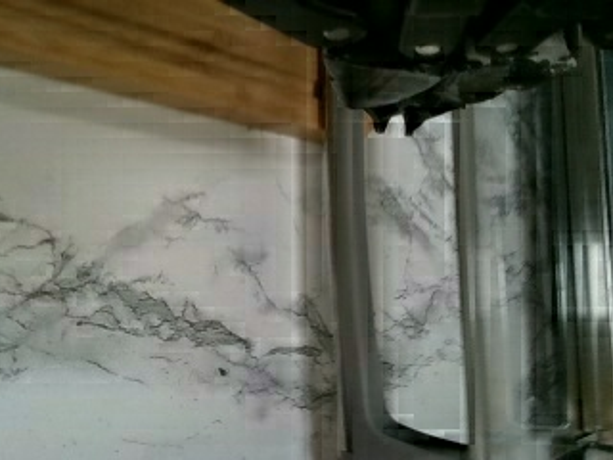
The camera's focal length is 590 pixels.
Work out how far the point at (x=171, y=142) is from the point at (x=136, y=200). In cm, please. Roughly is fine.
3 cm
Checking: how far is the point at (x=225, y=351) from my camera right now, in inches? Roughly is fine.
10 in
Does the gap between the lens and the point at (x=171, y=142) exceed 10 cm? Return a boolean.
true
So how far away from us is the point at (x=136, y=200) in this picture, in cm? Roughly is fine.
24 cm
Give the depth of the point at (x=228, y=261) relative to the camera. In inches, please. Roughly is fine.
10 in
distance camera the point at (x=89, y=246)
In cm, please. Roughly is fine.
22 cm
